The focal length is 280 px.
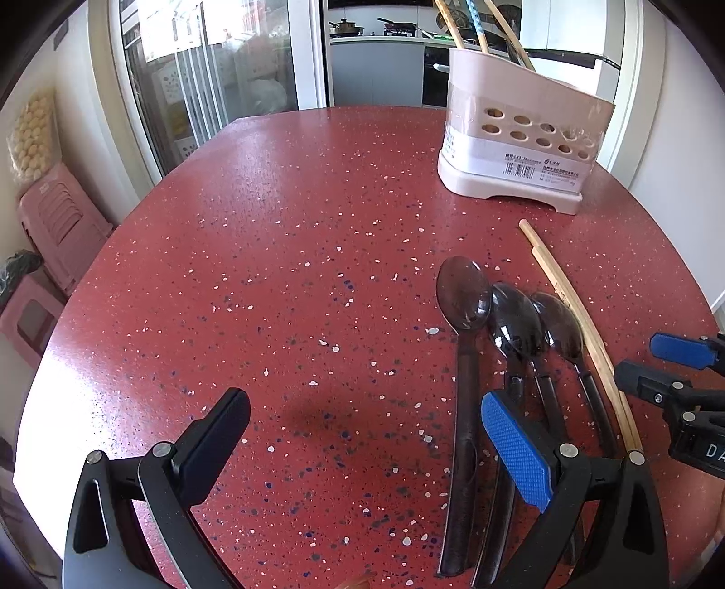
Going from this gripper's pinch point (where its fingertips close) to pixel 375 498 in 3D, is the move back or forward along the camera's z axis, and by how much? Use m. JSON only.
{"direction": "back", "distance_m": 0.034}

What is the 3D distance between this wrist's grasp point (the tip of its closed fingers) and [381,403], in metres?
0.013

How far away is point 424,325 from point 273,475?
4.17 inches

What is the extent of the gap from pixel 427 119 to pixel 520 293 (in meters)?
0.394

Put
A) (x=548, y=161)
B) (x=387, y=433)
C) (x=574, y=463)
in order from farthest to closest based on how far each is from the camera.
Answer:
(x=548, y=161)
(x=387, y=433)
(x=574, y=463)

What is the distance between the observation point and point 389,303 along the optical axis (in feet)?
0.513

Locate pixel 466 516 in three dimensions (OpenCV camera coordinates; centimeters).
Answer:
(4.0, 8.3, 8.4)

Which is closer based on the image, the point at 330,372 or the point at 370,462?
the point at 370,462

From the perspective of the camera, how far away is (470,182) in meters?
0.214

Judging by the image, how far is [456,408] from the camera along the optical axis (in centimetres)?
11.7

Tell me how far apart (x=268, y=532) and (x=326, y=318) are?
113 mm

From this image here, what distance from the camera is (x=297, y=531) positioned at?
3.44 inches

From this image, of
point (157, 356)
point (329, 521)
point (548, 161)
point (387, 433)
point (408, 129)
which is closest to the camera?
point (329, 521)

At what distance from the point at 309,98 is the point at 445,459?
0.671m

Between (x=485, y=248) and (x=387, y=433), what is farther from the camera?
(x=485, y=248)

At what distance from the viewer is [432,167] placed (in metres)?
0.262

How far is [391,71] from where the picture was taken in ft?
4.418

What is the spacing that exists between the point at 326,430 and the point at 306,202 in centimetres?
18.4

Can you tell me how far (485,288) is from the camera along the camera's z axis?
0.481 ft

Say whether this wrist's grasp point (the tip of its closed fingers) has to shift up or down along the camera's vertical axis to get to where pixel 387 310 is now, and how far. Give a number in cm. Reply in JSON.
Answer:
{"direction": "up", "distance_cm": 3.5}

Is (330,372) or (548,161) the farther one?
(548,161)

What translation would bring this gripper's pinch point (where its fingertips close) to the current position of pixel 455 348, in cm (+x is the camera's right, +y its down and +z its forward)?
(4.6, -1.5, 0.8)

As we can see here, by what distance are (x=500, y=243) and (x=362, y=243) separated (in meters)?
0.102

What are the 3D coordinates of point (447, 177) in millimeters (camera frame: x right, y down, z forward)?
(74, -120, 226)

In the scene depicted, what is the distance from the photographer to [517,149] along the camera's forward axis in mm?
179

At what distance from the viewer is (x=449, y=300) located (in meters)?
0.145

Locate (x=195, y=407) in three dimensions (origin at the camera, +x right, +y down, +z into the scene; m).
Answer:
(-0.089, 0.051, 0.120)
